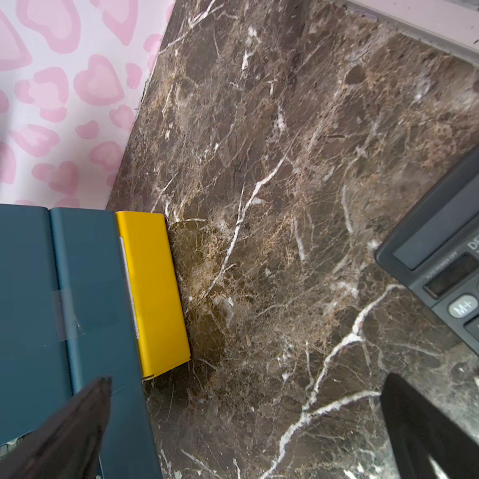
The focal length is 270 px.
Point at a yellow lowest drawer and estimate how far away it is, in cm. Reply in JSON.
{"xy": [161, 333], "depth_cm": 34.2}
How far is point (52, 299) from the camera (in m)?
0.272
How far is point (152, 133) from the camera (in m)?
0.438
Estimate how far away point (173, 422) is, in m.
0.415
